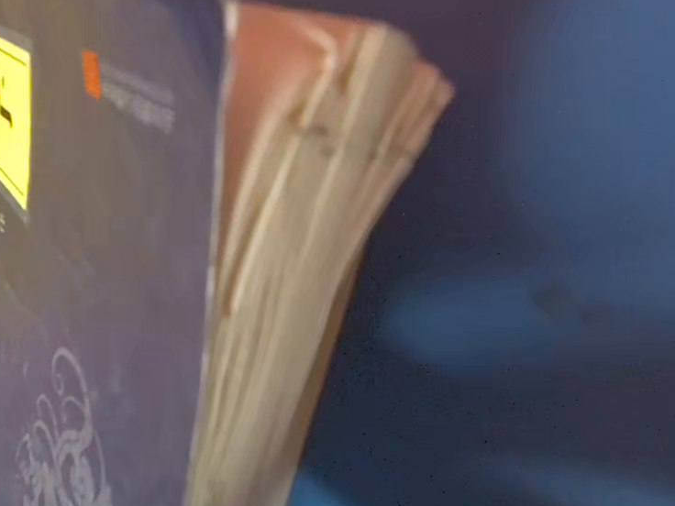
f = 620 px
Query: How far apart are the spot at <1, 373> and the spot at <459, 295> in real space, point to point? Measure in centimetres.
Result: 10.0 centimetres
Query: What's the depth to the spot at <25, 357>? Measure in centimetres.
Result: 11.8 centimetres
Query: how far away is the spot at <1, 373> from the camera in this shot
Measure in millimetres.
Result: 129 millimetres
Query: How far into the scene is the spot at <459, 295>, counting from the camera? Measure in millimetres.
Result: 106 millimetres
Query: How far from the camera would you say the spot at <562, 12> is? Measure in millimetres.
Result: 98 millimetres
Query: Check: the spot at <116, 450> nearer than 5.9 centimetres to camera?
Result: No
